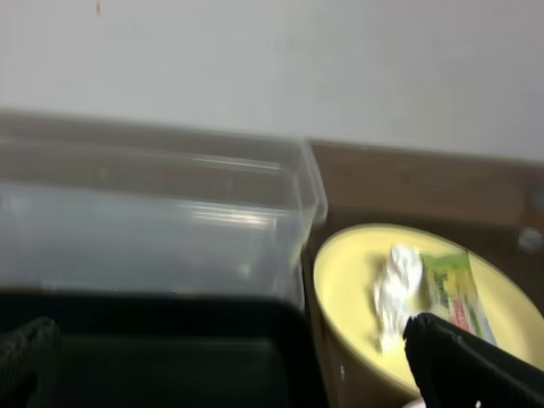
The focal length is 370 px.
In the plane perpendicular to the gripper's axis, the tool must move to align with the black tray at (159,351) by 2.0 in to the left and 5.4 in down.
Distance from the claw tips to the round yellow plate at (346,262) is estimated at 10.7 in.
The forward offset of the black tray from the gripper's fingertips along the approach axis is 4.6 in.
